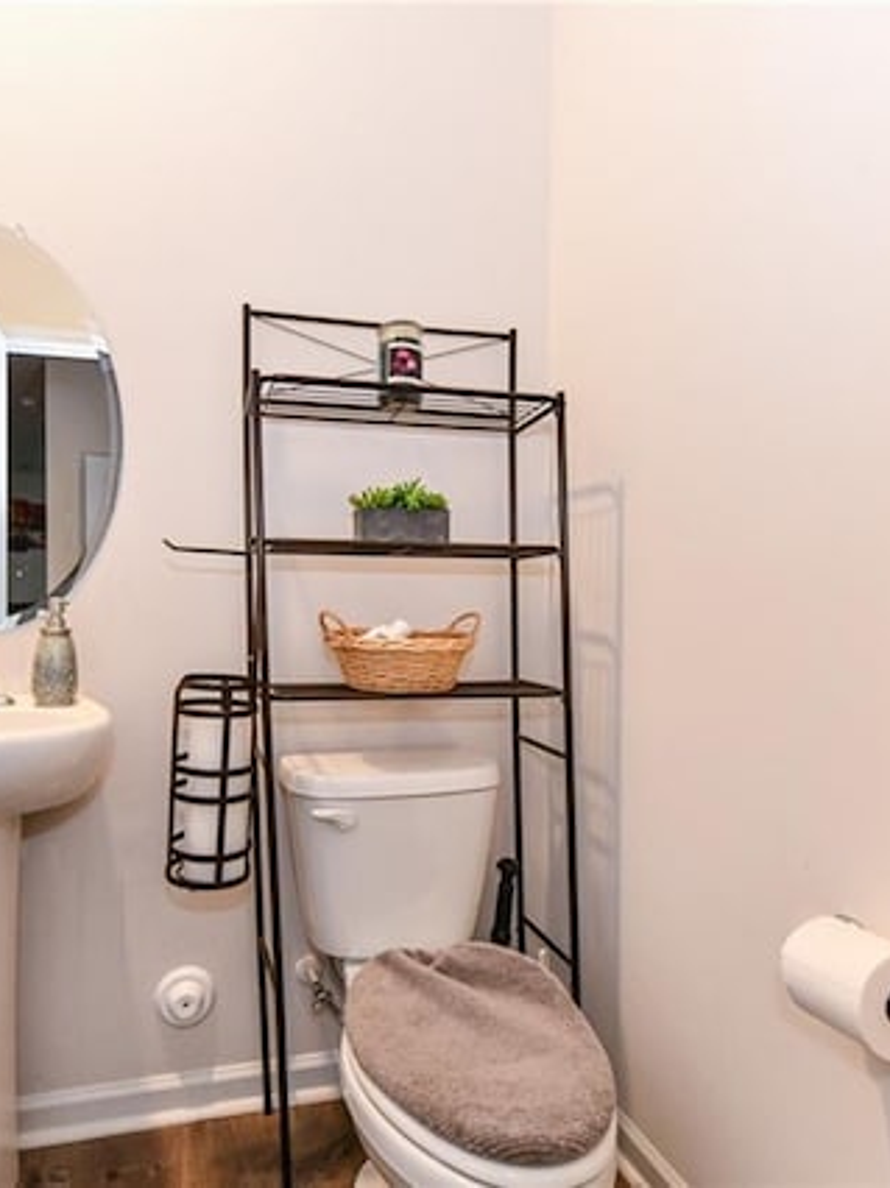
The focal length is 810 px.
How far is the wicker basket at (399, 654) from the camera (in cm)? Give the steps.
Edges: (318, 624), (481, 624)
Real span ≈ 26.5 cm
Span in the image = 481 - 318 = 163 px
Distance = focal length · real span / span in the image = 810 · 26.5 / 163 = 131.7 cm
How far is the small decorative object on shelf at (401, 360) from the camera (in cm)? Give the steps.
Edges: (401, 320), (401, 411)
Real span ≈ 16.0 cm
Span in the image = 411 - 320 = 91 px
Distance = focal length · real span / span in the image = 810 · 16.0 / 91 = 142.4 cm
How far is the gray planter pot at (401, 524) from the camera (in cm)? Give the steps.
Edges: (353, 525), (450, 527)
Real span ≈ 16.7 cm
Span in the image = √((450 - 353)² + (527 - 525)²) = 97 px
Distance = focal length · real span / span in the image = 810 · 16.7 / 97 = 139.5 cm
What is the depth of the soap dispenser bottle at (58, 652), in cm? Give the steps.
Edges: (55, 597), (54, 707)
Real span ≈ 18.1 cm
Span in the image = √((55 - 54)² + (707 - 597)²) = 110 px
Distance = focal length · real span / span in the image = 810 · 18.1 / 110 = 133.3 cm
